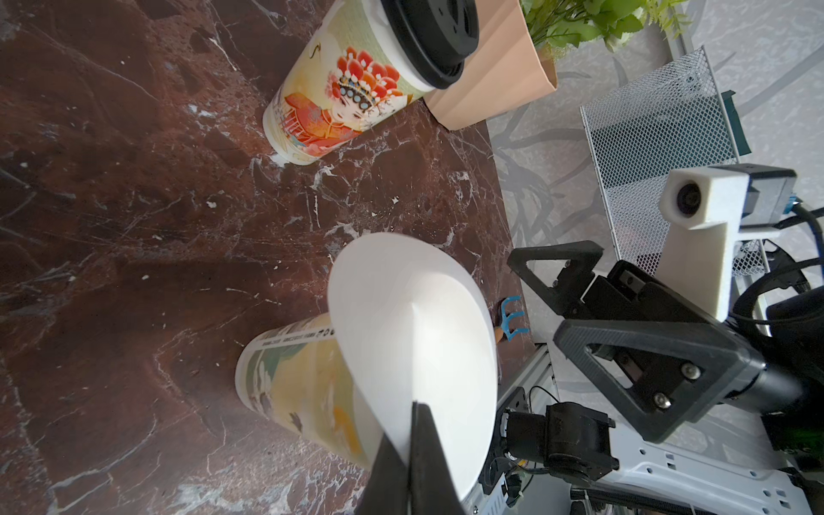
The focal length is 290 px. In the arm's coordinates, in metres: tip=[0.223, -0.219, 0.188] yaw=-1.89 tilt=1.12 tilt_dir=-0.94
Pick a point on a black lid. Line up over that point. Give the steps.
Black lid: at (433, 25)
Where the gripper would land: (311, 406)
Offset right in the picture ~ 0.011 m
Offset up in the picture ~ 0.183 m
Picture right, in the arm's axes = (cos(yaw), sin(yaw)) = (cos(-1.89), sin(-1.89)) = (-0.314, -0.949)
Picture up, in the arm's axes = (-sin(yaw), cos(yaw)) = (0.949, -0.314)
Move = offset right * picture right + offset up * picture up = 0.011 * (-0.314, -0.949) + 0.183 * (0.949, -0.314) = (0.170, -0.068) m
Goal = tip + move = (0.223, -0.219) + (0.170, -0.068) = (0.393, -0.287) m
Distance to move = sqrt(0.170**2 + (-0.068)**2) = 0.183 m
Lined up before the move (within 0.02 m)? 0.183 >= 0.02, so no
